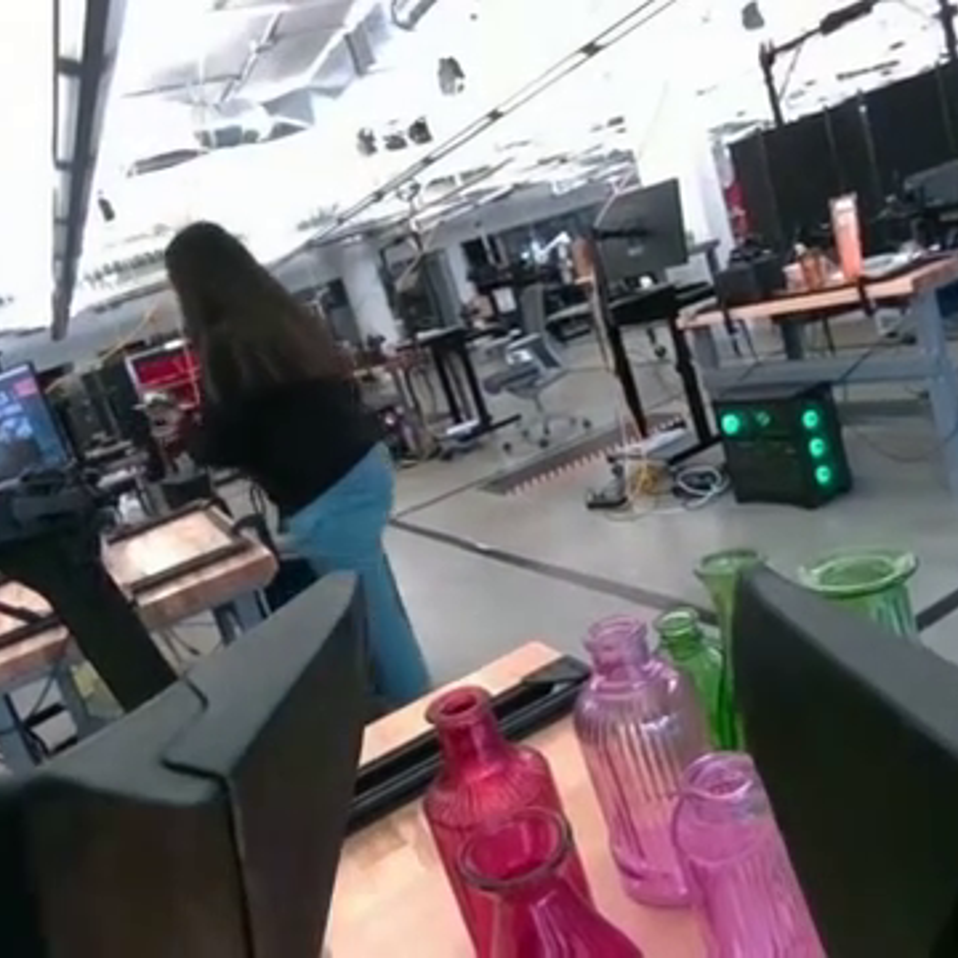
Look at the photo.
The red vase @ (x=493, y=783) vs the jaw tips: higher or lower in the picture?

lower

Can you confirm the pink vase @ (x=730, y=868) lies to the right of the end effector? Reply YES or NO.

YES

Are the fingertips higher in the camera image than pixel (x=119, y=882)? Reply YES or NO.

YES

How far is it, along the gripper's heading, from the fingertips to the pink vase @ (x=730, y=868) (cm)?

approx. 15.4 centimetres

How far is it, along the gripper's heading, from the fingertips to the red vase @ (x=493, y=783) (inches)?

approx. 7.9 inches

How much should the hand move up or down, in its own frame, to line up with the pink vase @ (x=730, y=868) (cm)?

down: 19.7 centimetres

